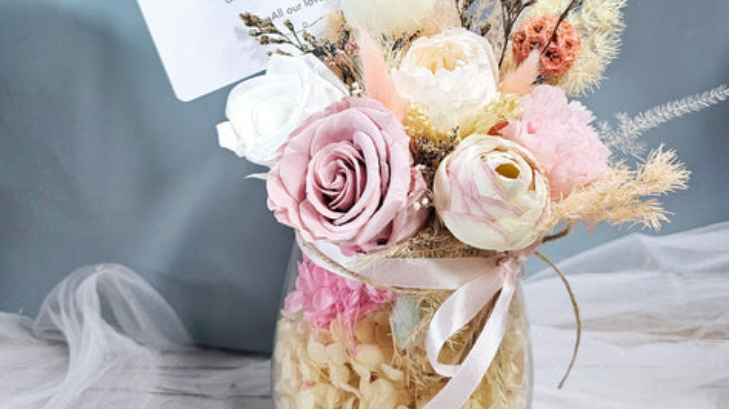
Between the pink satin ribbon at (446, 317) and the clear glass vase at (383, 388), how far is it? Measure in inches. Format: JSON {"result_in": 2.1}
